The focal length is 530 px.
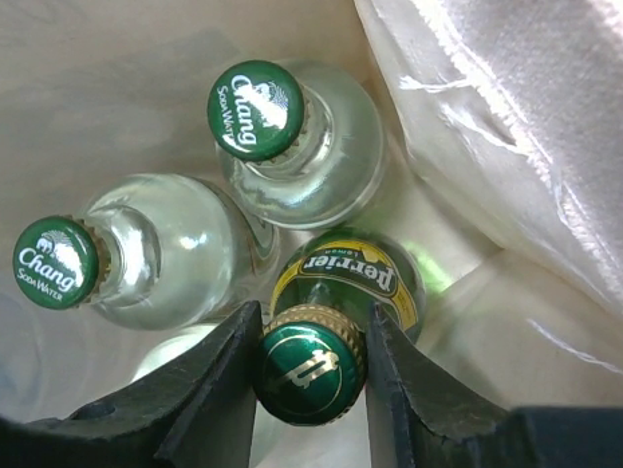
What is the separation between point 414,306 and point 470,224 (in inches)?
3.87

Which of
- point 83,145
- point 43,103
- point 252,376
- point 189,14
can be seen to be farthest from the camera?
point 83,145

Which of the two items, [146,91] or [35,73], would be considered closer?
[35,73]

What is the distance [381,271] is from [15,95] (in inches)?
5.09

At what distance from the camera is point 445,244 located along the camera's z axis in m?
0.291

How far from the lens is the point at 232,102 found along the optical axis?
142 millimetres

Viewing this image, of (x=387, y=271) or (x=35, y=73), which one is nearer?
(x=35, y=73)

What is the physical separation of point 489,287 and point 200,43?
16.0cm

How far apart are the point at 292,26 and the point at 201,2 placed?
3.9cm

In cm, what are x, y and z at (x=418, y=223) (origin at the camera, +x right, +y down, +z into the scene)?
(6.1, -0.6, 29.5)

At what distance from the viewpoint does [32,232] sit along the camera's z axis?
15.3 cm

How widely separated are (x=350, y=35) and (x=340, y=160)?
0.066 m

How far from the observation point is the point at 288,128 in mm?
140

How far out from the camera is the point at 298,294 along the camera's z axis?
17.5cm

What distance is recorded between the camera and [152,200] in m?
0.193

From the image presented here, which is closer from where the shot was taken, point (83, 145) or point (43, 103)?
point (43, 103)

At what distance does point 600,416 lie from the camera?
32mm

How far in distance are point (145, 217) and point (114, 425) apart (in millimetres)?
157

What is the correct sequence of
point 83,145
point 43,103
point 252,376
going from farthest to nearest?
point 83,145
point 43,103
point 252,376

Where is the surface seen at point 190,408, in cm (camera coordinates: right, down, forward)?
(-1.8, 2.6, 7.8)

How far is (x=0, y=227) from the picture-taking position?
20.4cm

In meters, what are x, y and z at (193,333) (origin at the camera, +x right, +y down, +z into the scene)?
(-0.046, 0.039, 0.208)

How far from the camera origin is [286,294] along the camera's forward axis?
18.1 cm
